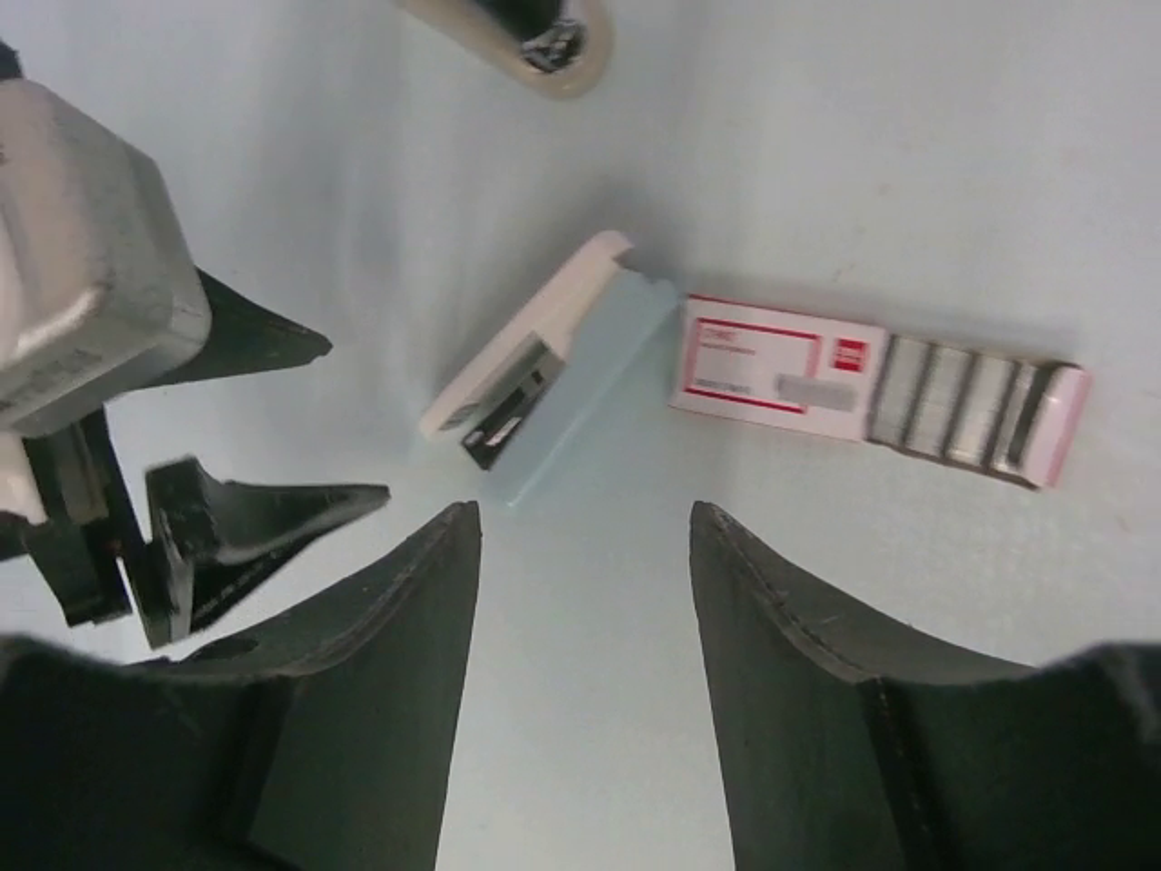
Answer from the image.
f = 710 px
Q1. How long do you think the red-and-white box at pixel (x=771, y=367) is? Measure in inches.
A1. 2.6 in

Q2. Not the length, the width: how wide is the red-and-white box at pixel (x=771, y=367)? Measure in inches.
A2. 1.6 in

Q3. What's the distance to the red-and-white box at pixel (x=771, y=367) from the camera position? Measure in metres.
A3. 0.246 m

